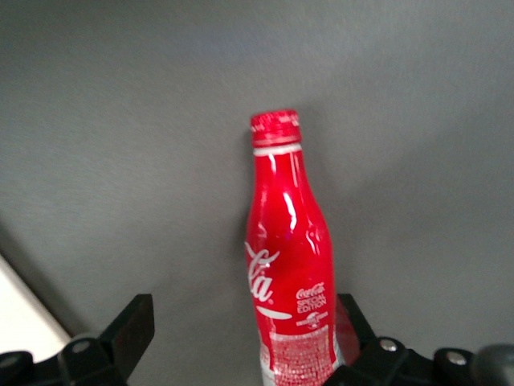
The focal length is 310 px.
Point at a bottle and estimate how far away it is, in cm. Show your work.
Pixel: (287, 245)
Endpoints: (246, 253), (331, 245)
Apparent size = sqrt((331 - 246)^2 + (253 - 245)^2) = 85 px
Physical size ≈ 4.8 cm
Distance from the camera = focal length * physical size / apparent size = 310 * 4.8 / 85 = 17.5 cm
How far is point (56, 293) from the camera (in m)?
0.214
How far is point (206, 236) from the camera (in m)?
0.210
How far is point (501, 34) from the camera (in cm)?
19.2
